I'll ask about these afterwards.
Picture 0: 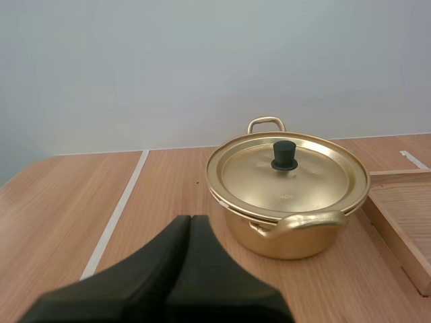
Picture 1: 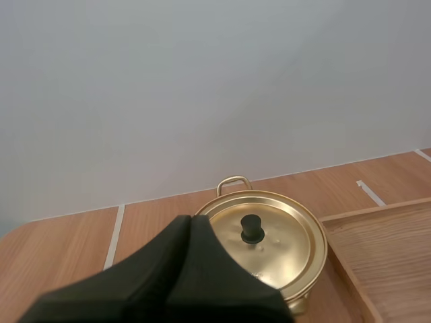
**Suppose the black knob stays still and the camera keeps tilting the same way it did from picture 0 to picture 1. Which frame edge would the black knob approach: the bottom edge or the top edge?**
the bottom edge

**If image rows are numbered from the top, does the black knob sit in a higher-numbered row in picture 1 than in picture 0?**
yes

